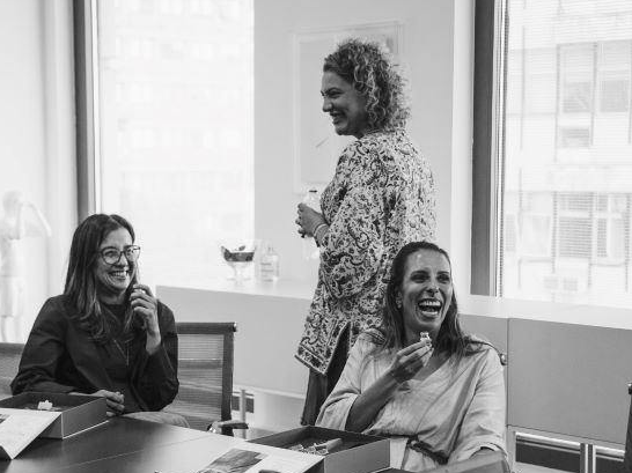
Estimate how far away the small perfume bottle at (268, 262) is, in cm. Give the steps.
Opposite edges: (269, 245), (269, 283)
Actual size ≈ 18.4 cm
Size in pixels = 283 - 245 = 38 px
Focal length ≈ 1090 px
Distance = focal length * actual size / size in pixels = 1090 * 18.4 / 38 = 527.8 cm
